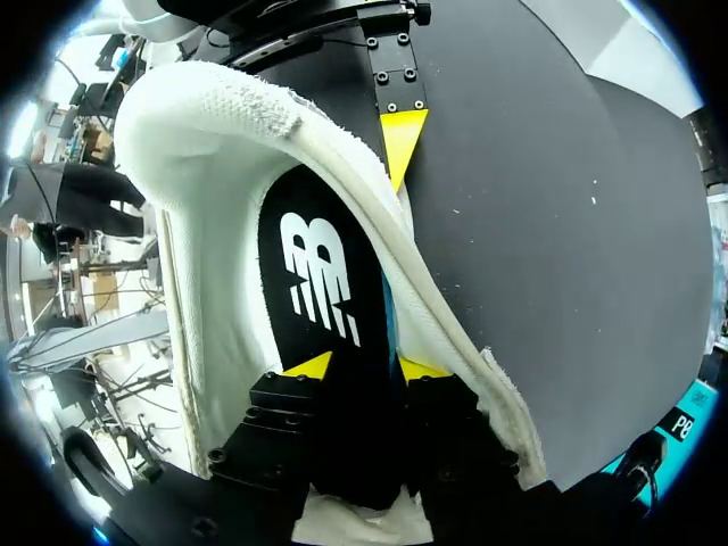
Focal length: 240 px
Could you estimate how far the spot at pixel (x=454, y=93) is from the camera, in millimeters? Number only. 113
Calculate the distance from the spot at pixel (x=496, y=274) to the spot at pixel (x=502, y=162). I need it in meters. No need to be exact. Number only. 0.06
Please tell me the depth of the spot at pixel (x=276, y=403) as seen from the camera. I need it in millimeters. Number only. 70
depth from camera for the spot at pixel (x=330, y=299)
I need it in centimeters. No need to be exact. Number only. 11
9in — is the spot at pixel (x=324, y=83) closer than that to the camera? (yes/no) yes
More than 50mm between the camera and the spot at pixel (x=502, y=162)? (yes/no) yes
